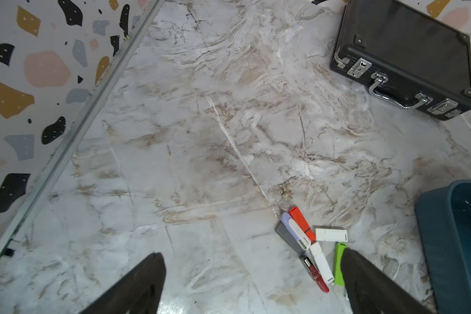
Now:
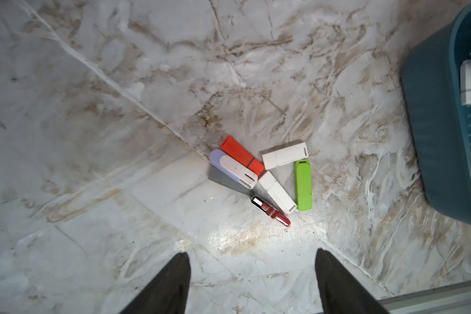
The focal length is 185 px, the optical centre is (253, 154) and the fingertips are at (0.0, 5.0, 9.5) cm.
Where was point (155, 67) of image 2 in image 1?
[263, 150]
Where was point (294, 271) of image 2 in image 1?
out of view
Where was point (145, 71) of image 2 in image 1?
[257, 151]
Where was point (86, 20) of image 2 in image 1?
[236, 116]
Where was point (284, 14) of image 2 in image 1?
[342, 146]
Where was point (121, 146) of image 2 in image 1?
[228, 188]
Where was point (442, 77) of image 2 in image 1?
[444, 218]
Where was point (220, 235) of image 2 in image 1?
[270, 281]
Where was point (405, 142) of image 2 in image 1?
[420, 259]
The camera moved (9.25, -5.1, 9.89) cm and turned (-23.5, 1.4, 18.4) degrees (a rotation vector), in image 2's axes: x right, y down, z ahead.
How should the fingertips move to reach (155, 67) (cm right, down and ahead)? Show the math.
Same point in image 1: (263, 150)
Lens distortion: small
With the camera's turn undone = (263, 150) rotated by (23.5, -1.4, -18.4) degrees = (244, 68)
Shift in x = 244 − 155 = 89 px
Pixels from centre = 244 − 253 = -9 px
Depth = (focal length × move right − pixels from centre × move ahead) ÷ shift = (185 × 9.25 − (-9) × 9.89) ÷ 89 = (1711.25 − (-89.01)) ÷ 89 = 1800.26 ÷ 89 = 20.2 cm
Right of the camera ≈ -10.7 cm
Down from the camera ≈ -8.9 cm
Offset = (right, down, depth) − fingertips = (-10.7, -8.9, 20.2) − (0.0, 5.0, 9.5) = (-10.7, -13.9, 10.7) cm
Between the fingers? no
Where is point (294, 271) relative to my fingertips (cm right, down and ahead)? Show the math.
Same point in image 1: out of view, so can't triangulate
Depth by eye ≈ 23.6 cm
Right of the camera ≈ 5.2 cm
Down from the camera ≈ 14.0 cm
Offset = (right, down, depth) − fingertips = (5.2, 14.0, 23.6) − (0.0, 5.0, 9.5) = (5.2, 9.0, 14.1) cm
Between the fingers? no
